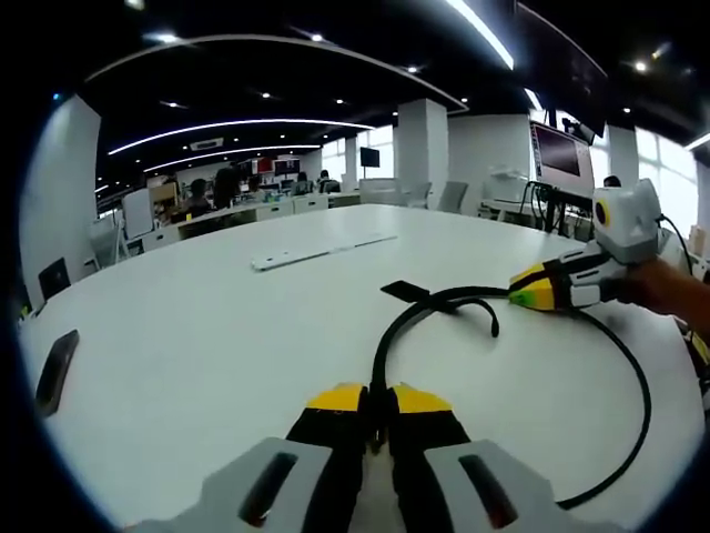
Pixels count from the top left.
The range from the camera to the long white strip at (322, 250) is 415 millimeters.
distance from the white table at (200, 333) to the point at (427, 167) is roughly 4266 millimeters
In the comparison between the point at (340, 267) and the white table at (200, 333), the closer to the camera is the white table at (200, 333).
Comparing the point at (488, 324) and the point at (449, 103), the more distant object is the point at (449, 103).
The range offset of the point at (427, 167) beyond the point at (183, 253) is 3339 millimeters.
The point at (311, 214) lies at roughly 856 millimeters from the camera.
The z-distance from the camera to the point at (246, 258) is 391 millimeters.
